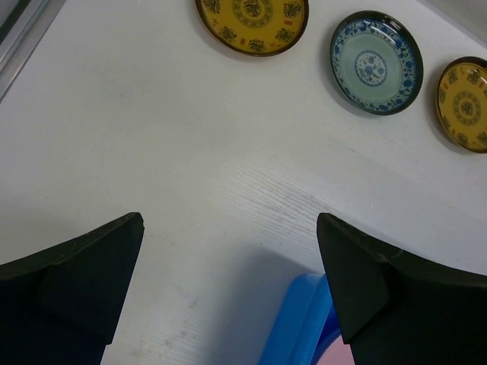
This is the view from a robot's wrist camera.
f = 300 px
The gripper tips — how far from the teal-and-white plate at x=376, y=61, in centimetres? Estimated at 39.1 centimetres.
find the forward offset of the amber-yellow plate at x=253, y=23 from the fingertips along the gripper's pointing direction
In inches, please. 12.8 inches along the approach axis.
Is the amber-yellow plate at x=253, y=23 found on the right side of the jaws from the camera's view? yes
